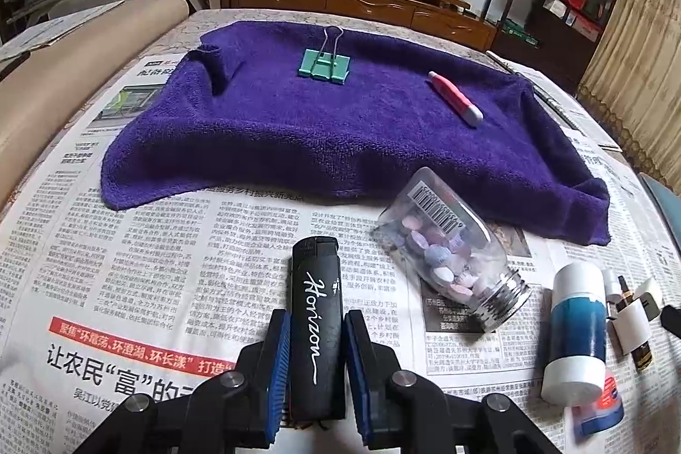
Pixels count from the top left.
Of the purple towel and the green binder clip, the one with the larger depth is the green binder clip.
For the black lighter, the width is 1.9 cm.
